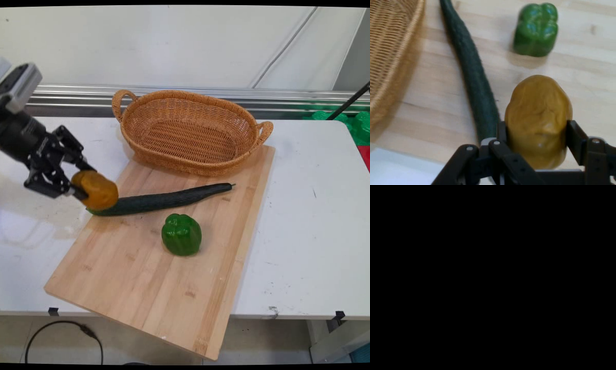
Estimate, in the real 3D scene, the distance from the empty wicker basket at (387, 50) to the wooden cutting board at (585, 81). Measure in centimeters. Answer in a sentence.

The empty wicker basket at (387, 50) and the wooden cutting board at (585, 81) sit about 32.9 cm from each other.

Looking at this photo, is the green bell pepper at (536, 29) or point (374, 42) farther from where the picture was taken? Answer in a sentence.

Measured from the camera, the farther of the green bell pepper at (536, 29) and point (374, 42) is point (374, 42).

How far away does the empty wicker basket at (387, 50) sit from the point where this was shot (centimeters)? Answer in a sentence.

The camera sees the empty wicker basket at (387, 50) at a depth of 39.7 cm.

